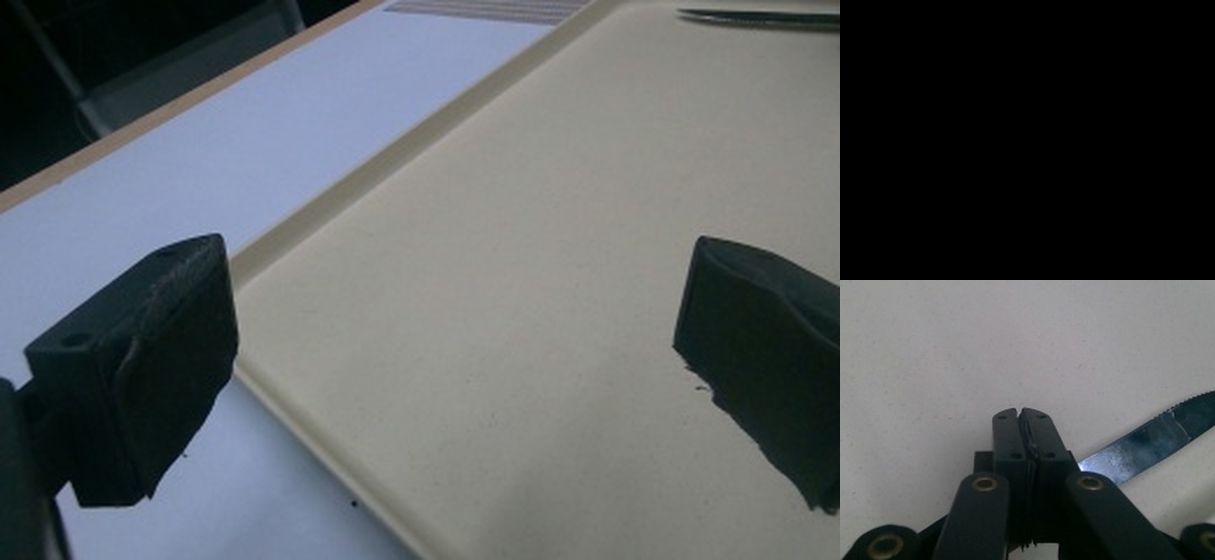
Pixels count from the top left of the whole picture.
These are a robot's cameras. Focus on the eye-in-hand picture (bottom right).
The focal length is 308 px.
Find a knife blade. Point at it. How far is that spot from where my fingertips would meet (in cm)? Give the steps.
Where the fingertips would meet: at (1017, 433), depth ≈ 11.2 cm
Knife blade: at (1160, 437), depth ≈ 11.9 cm
Ahead = object depth − fingertip depth = 11.9 − 11.2 = 0.7 cm
Right of the fingertips ≈ 5.6 cm
Down from the fingertips ≈ 0.2 cm
Total distance = √(ahead² + right² + down²) = √(0.7² + 5.6² + 0.2²) = 5.6 cm
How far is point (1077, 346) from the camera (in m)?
0.13
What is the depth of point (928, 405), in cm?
11.5
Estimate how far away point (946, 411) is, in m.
0.12
